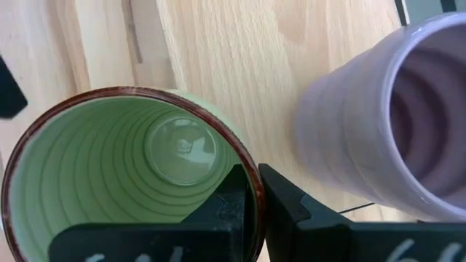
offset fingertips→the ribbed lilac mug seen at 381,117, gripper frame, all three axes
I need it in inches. I'd say 1.8 inches right, 1.2 inches up and 0.4 inches back.
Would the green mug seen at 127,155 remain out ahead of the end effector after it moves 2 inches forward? No.
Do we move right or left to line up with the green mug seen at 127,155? The answer is left.
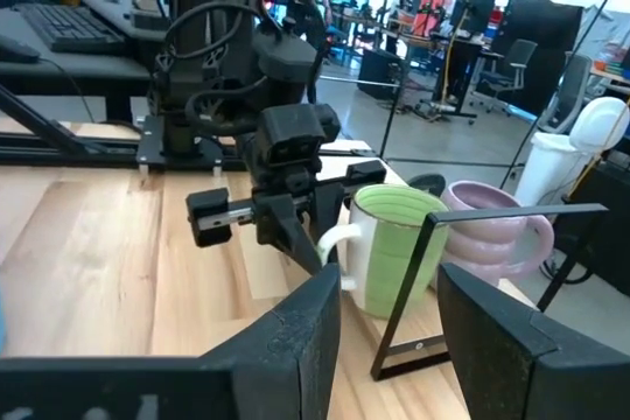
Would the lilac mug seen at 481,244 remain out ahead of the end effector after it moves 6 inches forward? Yes.
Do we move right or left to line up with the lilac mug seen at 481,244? The answer is right.
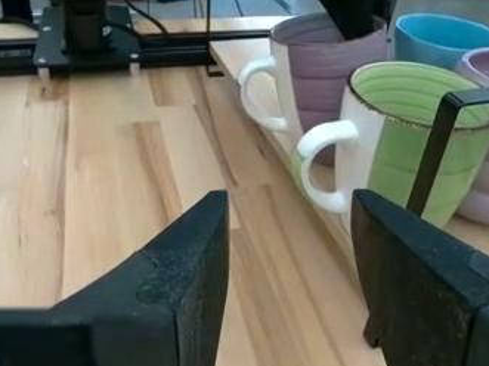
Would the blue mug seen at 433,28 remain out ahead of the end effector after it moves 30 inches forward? No.
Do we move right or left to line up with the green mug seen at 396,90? The answer is right.
